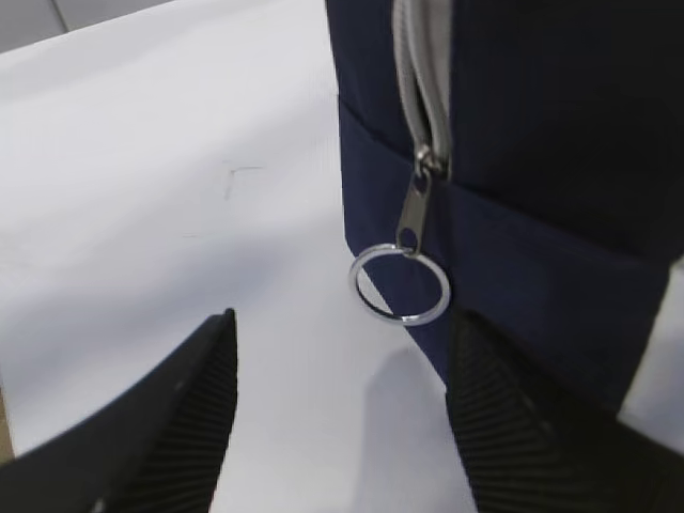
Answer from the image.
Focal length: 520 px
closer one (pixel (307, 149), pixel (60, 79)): pixel (307, 149)
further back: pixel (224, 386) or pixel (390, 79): pixel (390, 79)
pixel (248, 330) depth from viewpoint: 9 inches
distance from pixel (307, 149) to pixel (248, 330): 6 inches
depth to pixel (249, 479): 7 inches
